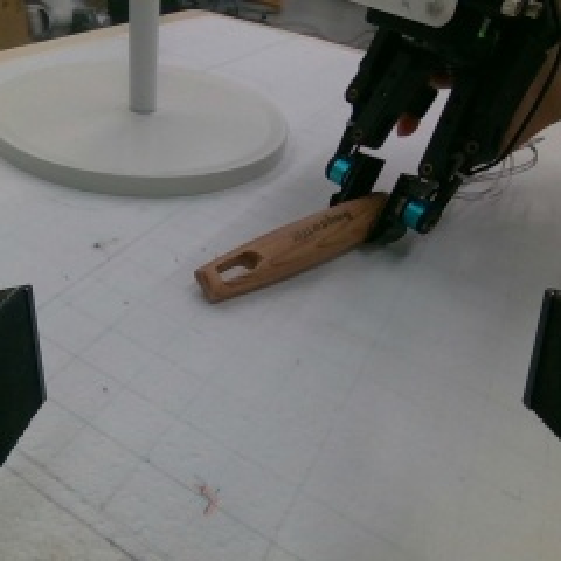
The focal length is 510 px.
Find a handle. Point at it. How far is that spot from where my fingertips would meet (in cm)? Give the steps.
Where the fingertips would meet: at (279, 309), depth ≈ 11.2 cm
Handle: at (321, 237), depth ≈ 25.2 cm
Forward = object depth - fingertip depth = 25.2 - 11.2 = 14.0 cm
Right of the fingertips ≈ 3.4 cm
Down from the fingertips ≈ -2.8 cm
Distance = √(forward² + right² + down²) = √(14.0² + 3.4² + (-2.8)²) = 14.7 cm
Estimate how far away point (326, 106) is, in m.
0.462
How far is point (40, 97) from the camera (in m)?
0.357
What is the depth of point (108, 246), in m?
0.249
